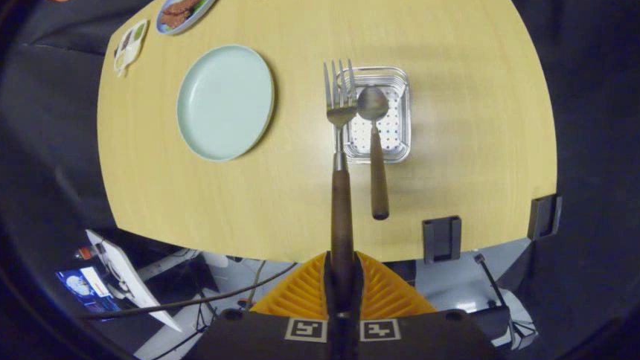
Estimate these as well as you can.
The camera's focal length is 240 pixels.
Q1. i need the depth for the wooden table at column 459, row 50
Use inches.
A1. 9.8

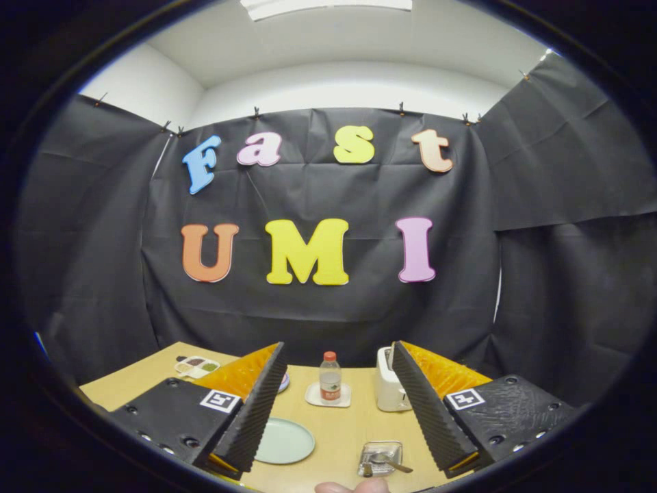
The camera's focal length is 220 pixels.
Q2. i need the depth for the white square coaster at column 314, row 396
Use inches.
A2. 20.4

